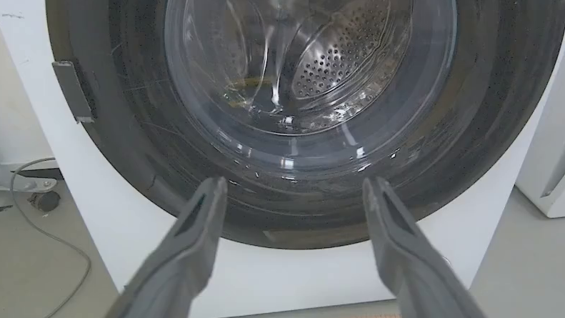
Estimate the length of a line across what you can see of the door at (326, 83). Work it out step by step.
Physical size ≈ 46.6 cm
Endpoints: (80, 83), (546, 83)
Apparent size = 546 - 80 = 466 px
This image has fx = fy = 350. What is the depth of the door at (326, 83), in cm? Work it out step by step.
Depth = focal length × physical size / apparent size = 350 × 46.6 / 466 = 35.0 cm
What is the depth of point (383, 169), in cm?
44.5
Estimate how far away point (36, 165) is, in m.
0.996
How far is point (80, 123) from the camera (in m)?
0.380
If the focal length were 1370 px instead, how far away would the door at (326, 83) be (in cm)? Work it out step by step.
Depth = focal length × physical size / apparent size = 1370 × 46.6 / 466 = 137.0 cm
